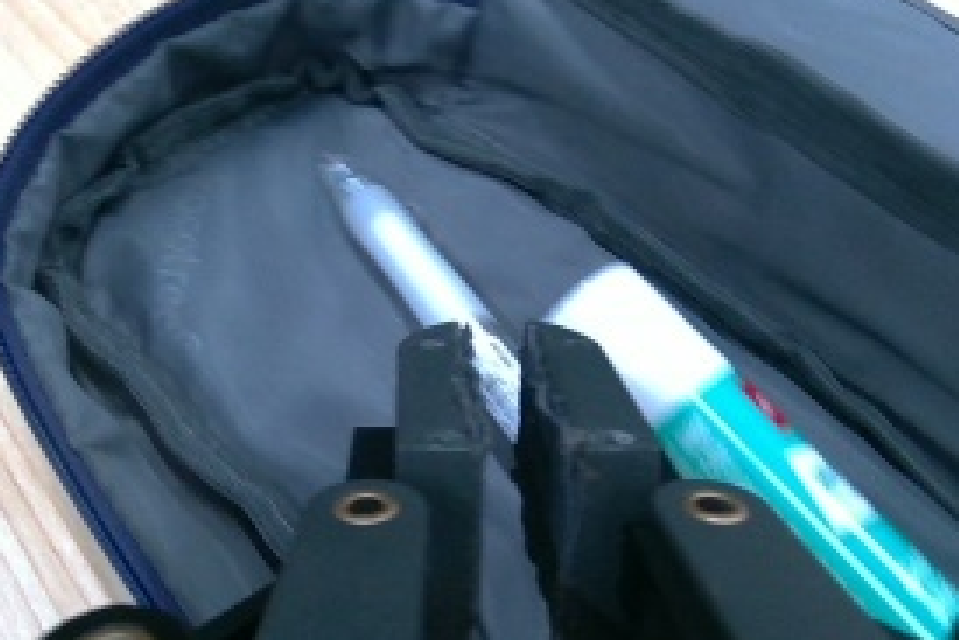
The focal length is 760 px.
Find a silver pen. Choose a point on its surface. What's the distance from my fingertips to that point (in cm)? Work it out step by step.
Where the fingertips would meet: at (492, 386), depth ≈ 11.2 cm
Silver pen: at (425, 281), depth ≈ 15.1 cm
Ahead = object depth − fingertip depth = 15.1 − 11.2 = 3.9 cm
Right of the fingertips ≈ -1.0 cm
Down from the fingertips ≈ -1.9 cm
Straight-line distance = √(ahead² + right² + down²) = √(3.9² + (-1.0)² + (-1.9)²) = 4.5 cm
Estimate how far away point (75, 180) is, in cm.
13.8
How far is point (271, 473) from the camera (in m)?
0.126
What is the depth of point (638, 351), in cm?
12.5
